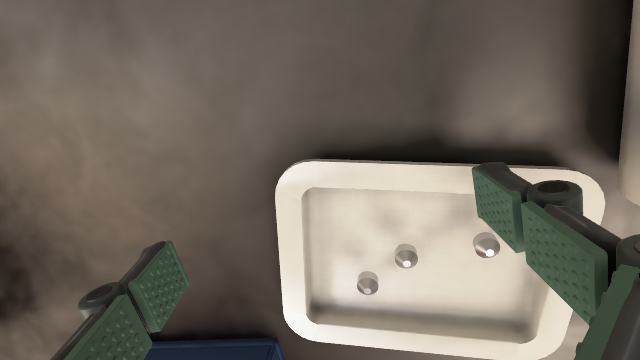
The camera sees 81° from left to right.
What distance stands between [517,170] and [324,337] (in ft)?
0.498

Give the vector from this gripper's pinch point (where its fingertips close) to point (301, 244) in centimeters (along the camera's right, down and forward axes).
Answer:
(-1.2, 1.5, 4.2)

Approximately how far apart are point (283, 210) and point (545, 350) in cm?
17.3

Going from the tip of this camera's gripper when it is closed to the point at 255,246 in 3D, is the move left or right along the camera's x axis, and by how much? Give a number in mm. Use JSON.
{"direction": "left", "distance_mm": 43}

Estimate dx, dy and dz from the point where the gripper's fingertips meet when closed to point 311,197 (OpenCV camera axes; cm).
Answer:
(-0.6, -1.2, 4.5)

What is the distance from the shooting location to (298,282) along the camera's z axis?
0.224 m

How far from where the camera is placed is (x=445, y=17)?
6.83 inches

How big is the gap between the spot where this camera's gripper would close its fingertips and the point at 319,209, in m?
0.049

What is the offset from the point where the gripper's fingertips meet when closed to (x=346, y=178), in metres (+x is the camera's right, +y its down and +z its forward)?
(0.013, -0.023, 0.022)

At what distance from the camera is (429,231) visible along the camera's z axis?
0.215 meters

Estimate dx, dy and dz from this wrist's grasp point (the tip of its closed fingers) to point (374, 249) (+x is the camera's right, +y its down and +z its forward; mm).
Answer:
(32, 20, 54)

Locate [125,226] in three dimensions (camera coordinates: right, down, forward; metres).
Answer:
(-0.130, 0.031, 0.249)

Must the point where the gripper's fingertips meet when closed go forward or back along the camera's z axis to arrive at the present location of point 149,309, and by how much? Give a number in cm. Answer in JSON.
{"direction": "back", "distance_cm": 2.5}

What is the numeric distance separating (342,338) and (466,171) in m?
0.131

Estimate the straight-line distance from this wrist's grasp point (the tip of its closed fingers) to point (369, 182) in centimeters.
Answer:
3.8

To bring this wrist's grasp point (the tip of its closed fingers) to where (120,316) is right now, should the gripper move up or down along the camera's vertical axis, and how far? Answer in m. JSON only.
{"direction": "down", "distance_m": 0.026}

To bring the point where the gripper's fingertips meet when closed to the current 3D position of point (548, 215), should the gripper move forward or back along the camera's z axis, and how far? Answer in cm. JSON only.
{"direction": "back", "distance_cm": 5.9}

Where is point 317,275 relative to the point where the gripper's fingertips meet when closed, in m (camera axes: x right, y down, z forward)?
(-0.003, 0.039, 0.067)

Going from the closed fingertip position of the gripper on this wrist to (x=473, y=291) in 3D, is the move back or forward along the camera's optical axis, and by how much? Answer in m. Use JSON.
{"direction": "forward", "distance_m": 0.055}

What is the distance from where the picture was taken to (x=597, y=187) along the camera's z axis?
0.578ft
